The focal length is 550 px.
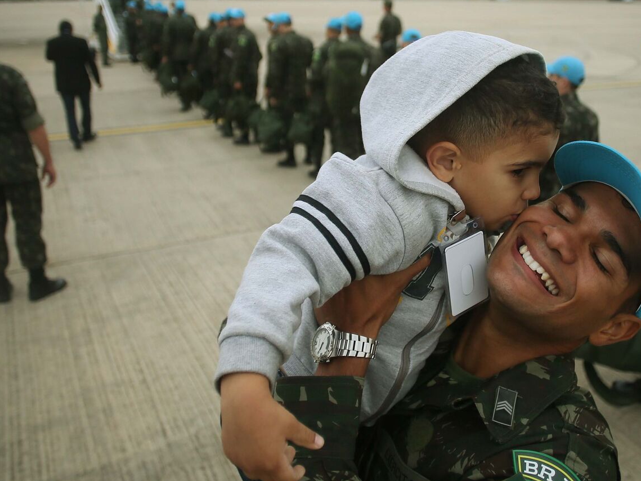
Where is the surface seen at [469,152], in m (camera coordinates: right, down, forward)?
(0.31, -0.19, 1.11)

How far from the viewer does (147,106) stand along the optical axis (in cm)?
1062

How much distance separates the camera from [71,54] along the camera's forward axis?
751 centimetres

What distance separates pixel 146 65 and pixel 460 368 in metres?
14.2

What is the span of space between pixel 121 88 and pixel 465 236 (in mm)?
12614

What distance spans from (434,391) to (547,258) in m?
0.42

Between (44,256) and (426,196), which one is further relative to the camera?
(44,256)

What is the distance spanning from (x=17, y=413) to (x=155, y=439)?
2.65ft

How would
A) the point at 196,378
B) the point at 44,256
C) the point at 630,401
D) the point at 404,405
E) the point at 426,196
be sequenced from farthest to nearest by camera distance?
the point at 44,256 → the point at 196,378 → the point at 630,401 → the point at 404,405 → the point at 426,196

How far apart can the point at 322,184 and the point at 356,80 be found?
5.49 metres

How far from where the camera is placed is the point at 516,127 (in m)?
1.07

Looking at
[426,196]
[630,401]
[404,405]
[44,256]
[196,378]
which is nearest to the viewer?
[426,196]

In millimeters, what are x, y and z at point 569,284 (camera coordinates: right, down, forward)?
(528, 93, 1125)

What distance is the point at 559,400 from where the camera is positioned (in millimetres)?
1208

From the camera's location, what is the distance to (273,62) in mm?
6984

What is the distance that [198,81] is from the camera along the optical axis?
9.55 meters

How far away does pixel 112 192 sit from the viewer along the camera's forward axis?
6199mm

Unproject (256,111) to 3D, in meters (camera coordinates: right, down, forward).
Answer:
(-0.89, -1.85, 7.72)

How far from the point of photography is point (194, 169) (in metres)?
6.96

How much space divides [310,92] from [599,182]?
19.8ft

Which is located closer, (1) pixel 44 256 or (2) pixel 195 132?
(1) pixel 44 256

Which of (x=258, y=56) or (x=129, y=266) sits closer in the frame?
(x=129, y=266)

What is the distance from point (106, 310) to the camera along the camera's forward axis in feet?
13.3
